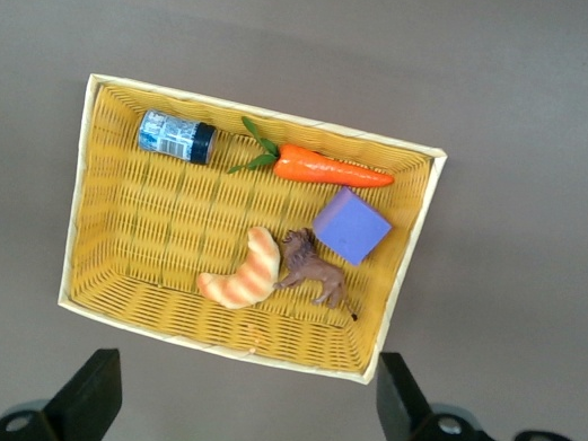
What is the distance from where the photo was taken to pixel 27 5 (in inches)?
19.33

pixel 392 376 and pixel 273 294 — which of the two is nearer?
pixel 392 376

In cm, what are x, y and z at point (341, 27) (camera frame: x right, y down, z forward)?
(5.5, -22.3, 49.5)

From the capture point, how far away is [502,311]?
1.886ft

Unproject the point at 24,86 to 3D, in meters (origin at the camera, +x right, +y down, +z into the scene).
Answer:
(-0.329, -0.164, 0.513)

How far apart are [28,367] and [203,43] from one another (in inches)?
19.78

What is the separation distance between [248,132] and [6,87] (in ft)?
1.00

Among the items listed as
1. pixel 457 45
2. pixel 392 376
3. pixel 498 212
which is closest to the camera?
pixel 392 376

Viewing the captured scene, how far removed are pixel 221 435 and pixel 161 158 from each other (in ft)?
1.31

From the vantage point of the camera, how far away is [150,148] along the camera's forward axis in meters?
0.48

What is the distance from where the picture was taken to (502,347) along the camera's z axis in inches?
23.09

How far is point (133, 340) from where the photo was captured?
0.59 metres

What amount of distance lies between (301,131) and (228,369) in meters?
0.34

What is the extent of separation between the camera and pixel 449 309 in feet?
1.89

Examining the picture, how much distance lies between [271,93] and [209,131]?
0.296 ft

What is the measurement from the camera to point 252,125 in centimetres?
47.9

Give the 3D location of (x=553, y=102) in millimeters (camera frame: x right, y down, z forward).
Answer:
(306, -140, 513)

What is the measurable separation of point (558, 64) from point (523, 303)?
0.973 ft

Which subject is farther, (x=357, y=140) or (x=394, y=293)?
(x=394, y=293)

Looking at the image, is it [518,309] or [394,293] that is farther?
[518,309]

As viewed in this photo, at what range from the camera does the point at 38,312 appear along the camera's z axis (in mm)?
585

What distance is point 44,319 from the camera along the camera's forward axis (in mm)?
588

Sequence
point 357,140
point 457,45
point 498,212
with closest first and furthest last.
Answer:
1. point 357,140
2. point 457,45
3. point 498,212
